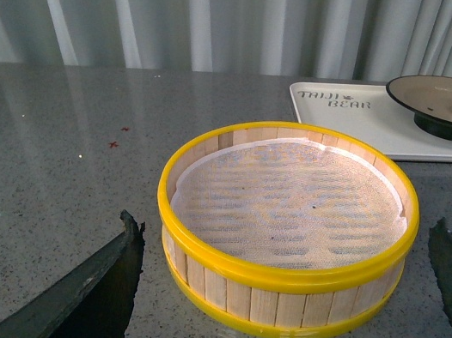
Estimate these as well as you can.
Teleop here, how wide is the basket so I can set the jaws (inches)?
7.3
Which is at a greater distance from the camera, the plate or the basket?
plate
